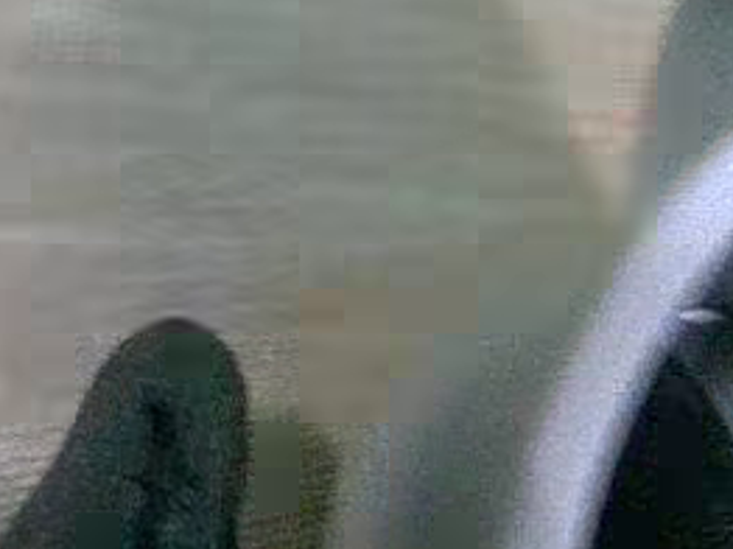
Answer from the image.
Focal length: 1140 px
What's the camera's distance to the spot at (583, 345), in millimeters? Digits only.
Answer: 62
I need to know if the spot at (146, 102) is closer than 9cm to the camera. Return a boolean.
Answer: false
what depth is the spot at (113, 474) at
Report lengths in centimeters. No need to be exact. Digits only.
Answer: 8
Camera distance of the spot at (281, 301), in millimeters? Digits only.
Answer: 138
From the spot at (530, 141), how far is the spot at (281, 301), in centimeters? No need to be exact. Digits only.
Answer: 5
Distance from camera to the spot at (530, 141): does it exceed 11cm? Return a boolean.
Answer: true
